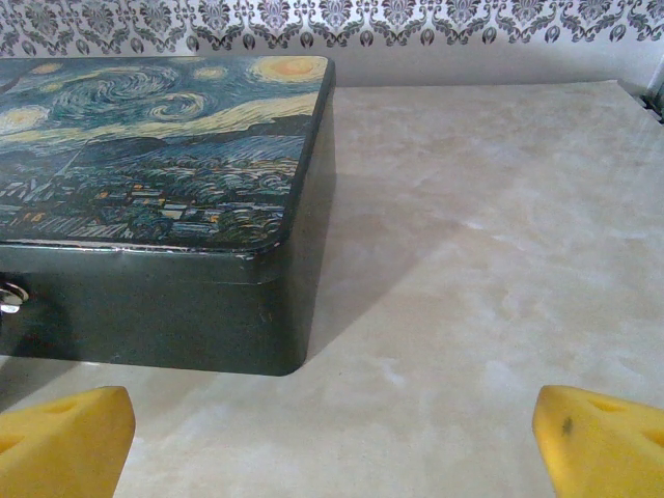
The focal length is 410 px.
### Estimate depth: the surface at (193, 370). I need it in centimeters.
19.8 cm.

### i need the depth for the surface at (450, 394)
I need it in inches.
7.2 in.

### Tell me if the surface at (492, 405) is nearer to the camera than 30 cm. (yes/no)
Yes.

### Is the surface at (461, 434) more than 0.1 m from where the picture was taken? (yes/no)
Yes.

